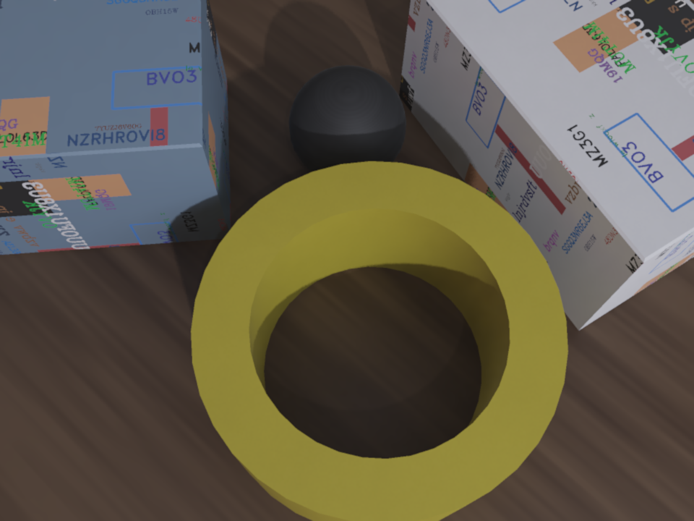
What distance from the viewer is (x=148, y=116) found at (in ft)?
0.749

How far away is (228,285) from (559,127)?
11.0 centimetres

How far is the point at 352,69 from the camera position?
0.882 feet

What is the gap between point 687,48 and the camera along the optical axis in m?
0.242

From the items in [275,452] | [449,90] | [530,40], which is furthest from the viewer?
[449,90]

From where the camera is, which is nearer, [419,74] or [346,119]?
[346,119]

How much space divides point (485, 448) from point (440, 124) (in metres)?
0.129

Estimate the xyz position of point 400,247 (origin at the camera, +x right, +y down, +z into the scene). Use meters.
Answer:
(0.018, -0.004, 0.263)

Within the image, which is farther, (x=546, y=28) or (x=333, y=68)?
(x=333, y=68)

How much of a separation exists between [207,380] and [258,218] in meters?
0.052

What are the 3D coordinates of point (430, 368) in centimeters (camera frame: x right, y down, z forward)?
(2.9, 3.8, 26.8)

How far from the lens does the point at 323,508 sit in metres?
0.204

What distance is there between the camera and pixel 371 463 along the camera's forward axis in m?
0.208

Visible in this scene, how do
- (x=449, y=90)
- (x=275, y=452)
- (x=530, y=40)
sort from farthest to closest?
1. (x=449, y=90)
2. (x=530, y=40)
3. (x=275, y=452)

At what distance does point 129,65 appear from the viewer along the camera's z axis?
23.5 centimetres

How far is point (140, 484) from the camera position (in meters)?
0.252

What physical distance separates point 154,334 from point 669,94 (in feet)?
0.615

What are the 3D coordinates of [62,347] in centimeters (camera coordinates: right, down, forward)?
(-10.0, 3.1, 27.0)

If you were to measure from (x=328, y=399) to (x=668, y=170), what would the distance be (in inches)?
5.14

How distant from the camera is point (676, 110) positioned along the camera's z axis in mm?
233

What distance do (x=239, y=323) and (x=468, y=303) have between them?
0.084 meters

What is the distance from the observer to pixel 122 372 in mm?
266
